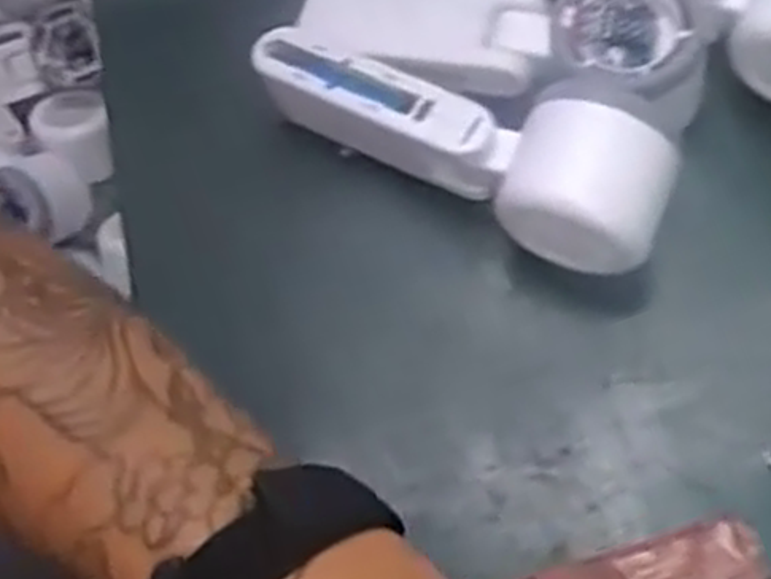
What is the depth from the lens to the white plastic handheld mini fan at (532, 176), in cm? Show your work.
Edge pixels: (252, 63), (680, 168)
Actual size across the view: about 16.8 cm
Size in the image = sqrt((680 - 252)^2 + (168 - 63)^2) = 441 px
Focal length: about 1190 px
Depth = focal length * actual size / size in the image = 1190 * 16.8 / 441 = 45.3 cm
